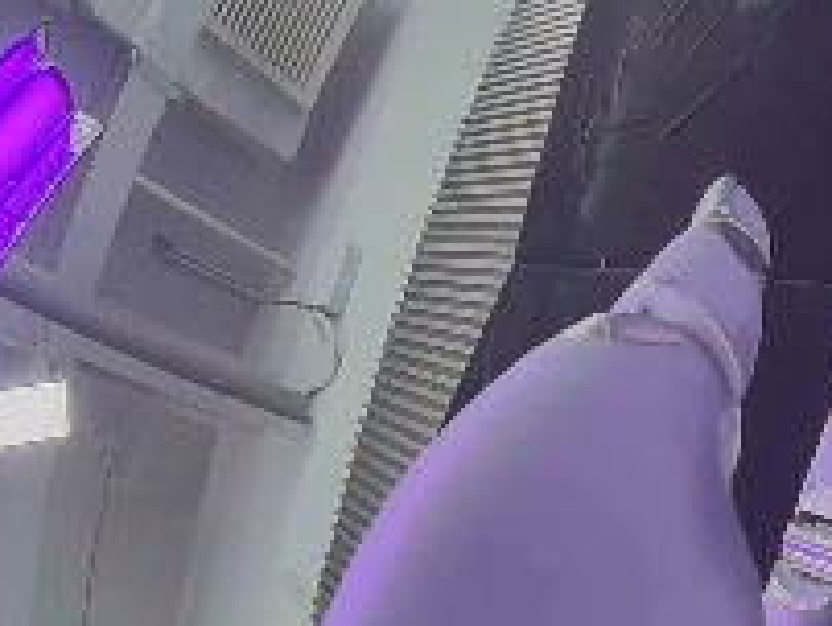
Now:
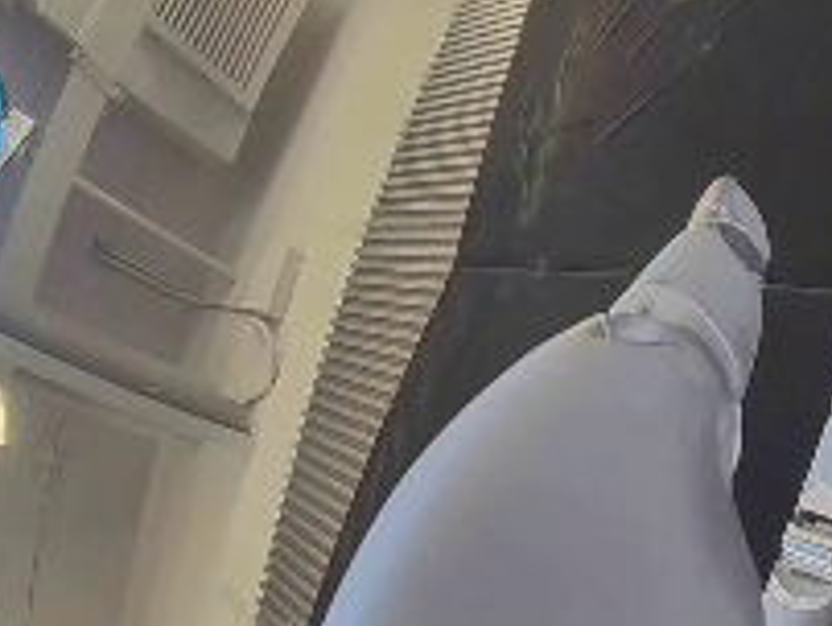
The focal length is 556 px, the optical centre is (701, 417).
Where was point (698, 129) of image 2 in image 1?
[756, 128]
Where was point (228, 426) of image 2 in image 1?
[290, 417]
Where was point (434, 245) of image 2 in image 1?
[493, 241]
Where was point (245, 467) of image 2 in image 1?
[305, 456]
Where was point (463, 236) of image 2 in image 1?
[522, 233]
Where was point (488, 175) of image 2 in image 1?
[546, 172]
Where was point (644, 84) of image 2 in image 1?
[704, 82]
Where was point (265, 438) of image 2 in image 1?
[326, 429]
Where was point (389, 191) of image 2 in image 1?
[447, 188]
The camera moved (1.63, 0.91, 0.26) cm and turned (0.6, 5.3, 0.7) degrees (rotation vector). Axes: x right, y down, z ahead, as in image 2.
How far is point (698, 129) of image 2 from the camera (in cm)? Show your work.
Match in image 1: (756, 128)
Lens distortion: too large to triangulate
Depth ≈ 90.6 cm
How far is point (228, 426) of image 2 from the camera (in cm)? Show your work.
Match in image 1: (290, 417)
Lens distortion: too large to triangulate
Depth ≈ 131.2 cm
